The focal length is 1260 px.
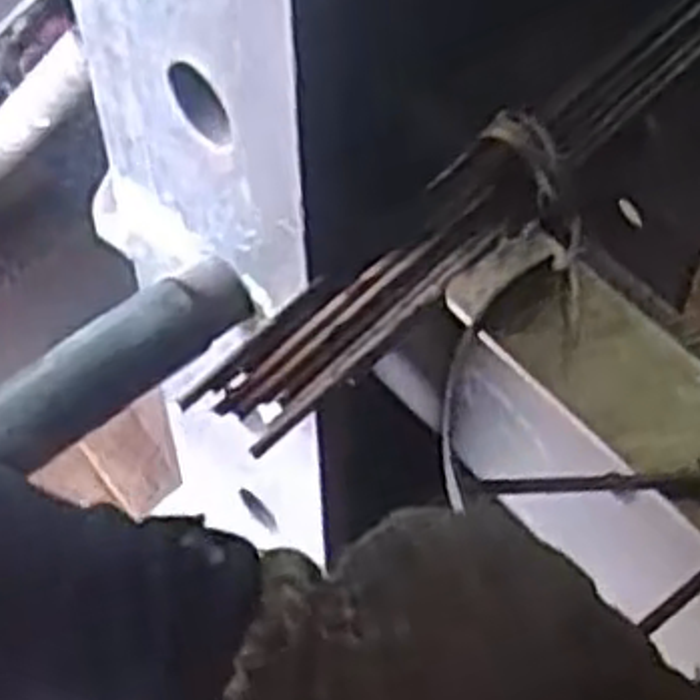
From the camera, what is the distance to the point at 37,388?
473mm

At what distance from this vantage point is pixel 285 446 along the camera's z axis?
1.748 ft

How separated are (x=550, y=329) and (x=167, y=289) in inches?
5.86

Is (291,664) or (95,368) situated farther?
(95,368)

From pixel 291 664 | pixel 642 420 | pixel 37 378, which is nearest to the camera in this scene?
pixel 291 664

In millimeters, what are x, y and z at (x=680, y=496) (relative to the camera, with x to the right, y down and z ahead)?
(104, 46, 395)

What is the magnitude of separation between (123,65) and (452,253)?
0.449 feet

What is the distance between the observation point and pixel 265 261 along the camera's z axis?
19.04 inches

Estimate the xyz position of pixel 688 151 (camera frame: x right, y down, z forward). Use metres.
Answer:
(0.195, -0.113, 0.736)

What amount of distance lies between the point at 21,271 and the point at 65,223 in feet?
0.123

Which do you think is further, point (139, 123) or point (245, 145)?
point (139, 123)

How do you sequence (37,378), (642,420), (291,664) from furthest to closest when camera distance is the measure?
(37,378), (642,420), (291,664)

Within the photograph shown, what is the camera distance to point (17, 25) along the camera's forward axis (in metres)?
0.754

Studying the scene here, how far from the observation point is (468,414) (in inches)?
22.18

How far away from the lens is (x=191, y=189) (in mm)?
486

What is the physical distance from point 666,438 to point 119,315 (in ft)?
0.683

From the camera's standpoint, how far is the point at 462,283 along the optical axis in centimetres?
45.3

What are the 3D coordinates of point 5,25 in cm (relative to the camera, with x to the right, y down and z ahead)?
(-19.8, -18.5, 73.9)

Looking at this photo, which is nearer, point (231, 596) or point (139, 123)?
point (231, 596)

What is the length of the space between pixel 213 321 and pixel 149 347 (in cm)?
2.7

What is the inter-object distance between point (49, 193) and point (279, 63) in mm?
370

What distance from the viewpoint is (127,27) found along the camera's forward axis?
44.2cm

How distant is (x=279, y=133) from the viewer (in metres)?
0.415
